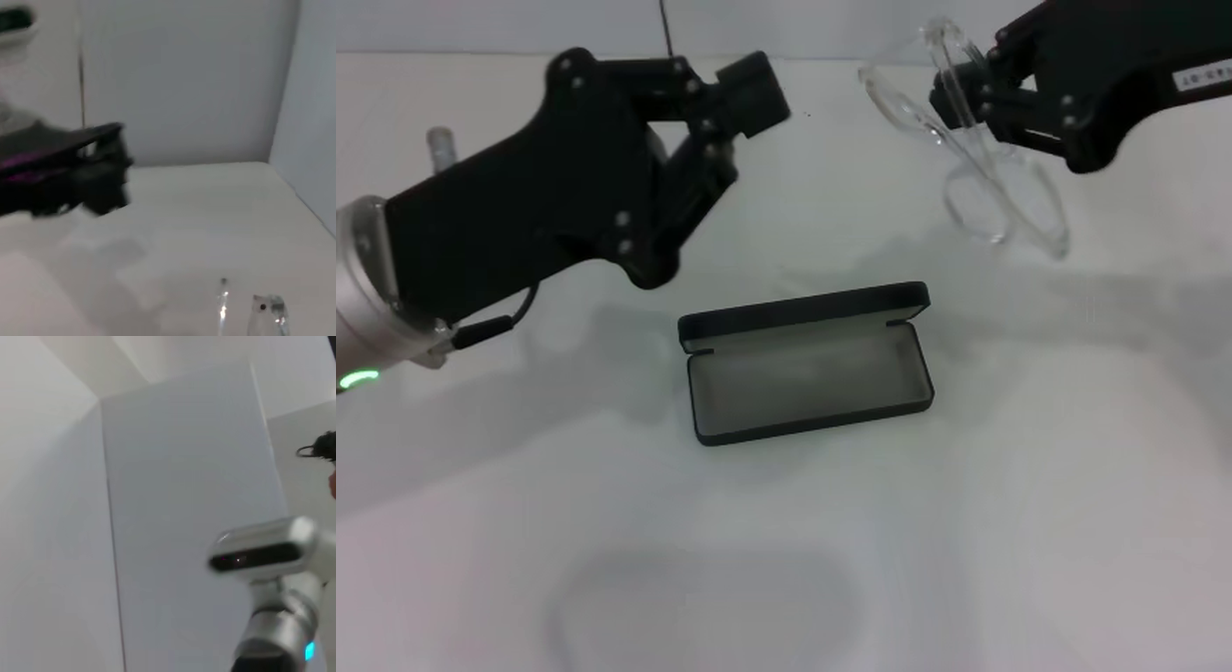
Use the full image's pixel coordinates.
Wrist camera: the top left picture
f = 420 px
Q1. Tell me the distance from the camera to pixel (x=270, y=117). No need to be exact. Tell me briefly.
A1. Estimated at 0.82 m.

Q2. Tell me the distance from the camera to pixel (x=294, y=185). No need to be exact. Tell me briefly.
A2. Estimated at 0.77 m.

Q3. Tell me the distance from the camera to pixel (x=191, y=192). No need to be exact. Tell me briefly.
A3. Estimated at 0.76 m.

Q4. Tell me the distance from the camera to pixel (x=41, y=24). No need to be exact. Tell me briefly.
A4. Estimated at 0.65 m.

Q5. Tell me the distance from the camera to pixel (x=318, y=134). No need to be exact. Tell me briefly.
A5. Estimated at 0.69 m.

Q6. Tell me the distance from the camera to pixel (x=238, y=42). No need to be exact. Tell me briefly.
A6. Estimated at 0.72 m.

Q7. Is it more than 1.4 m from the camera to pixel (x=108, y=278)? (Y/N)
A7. N

